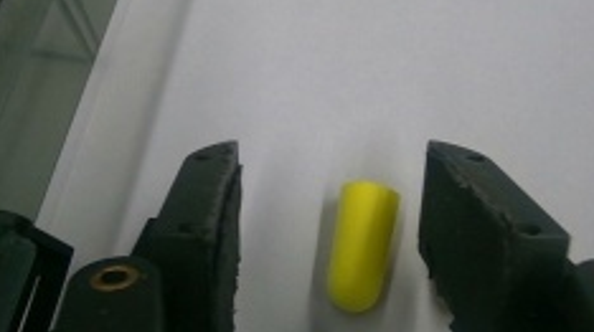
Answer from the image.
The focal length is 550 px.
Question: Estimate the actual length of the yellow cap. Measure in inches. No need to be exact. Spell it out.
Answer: One inch.

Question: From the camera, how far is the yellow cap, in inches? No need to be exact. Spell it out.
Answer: Four inches.

